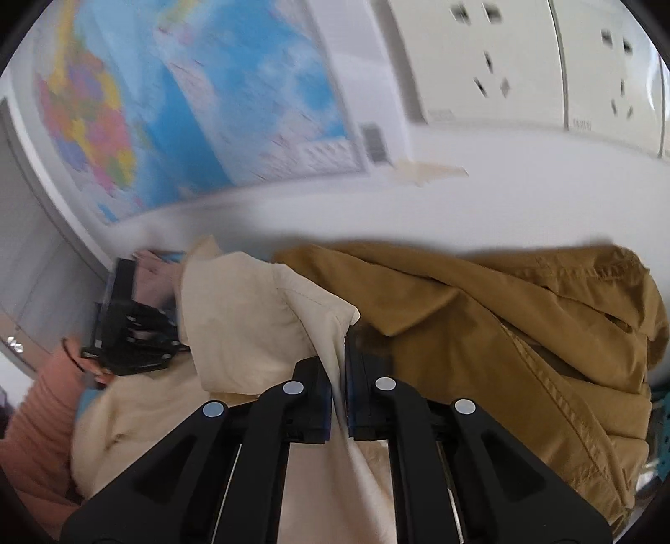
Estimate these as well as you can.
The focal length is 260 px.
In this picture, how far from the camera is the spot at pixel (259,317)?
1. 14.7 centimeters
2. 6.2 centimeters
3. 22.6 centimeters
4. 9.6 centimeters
1.

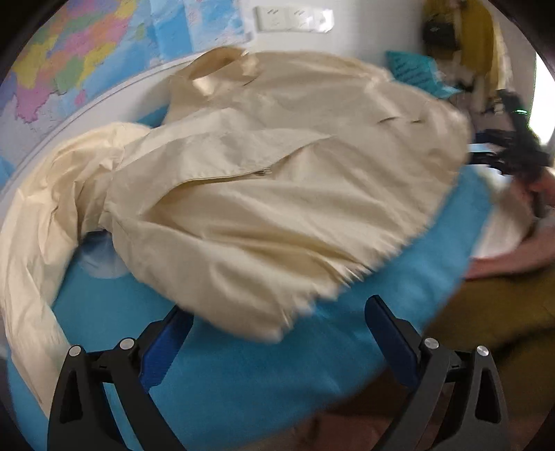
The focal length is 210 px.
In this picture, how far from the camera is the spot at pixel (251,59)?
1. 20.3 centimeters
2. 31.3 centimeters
2.

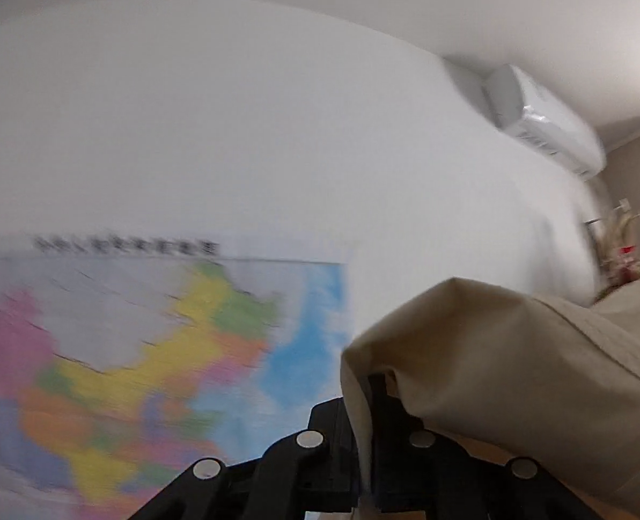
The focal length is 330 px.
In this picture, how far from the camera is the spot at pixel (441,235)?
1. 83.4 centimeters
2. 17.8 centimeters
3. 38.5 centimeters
1.

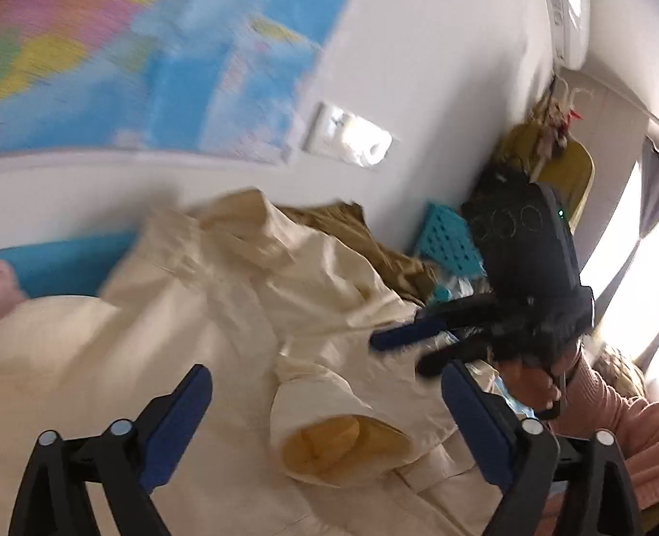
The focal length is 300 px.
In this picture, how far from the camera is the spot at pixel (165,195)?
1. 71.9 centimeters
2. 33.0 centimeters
2.

